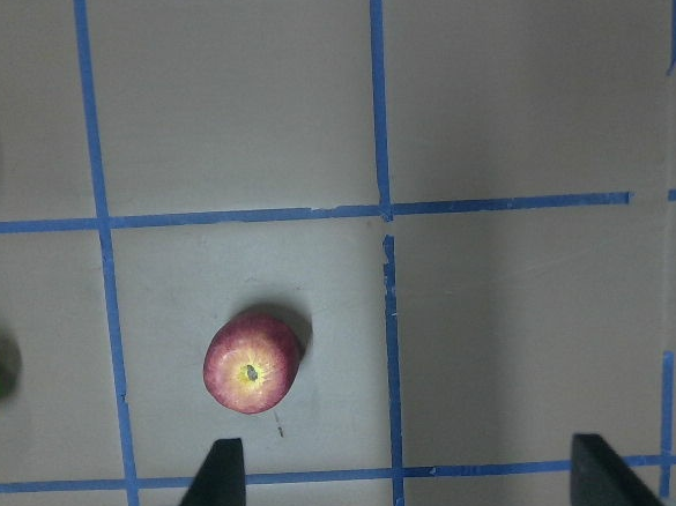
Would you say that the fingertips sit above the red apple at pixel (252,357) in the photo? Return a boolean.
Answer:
false
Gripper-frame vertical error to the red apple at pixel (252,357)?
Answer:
down 1.9 in
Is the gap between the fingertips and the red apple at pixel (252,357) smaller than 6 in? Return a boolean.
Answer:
false
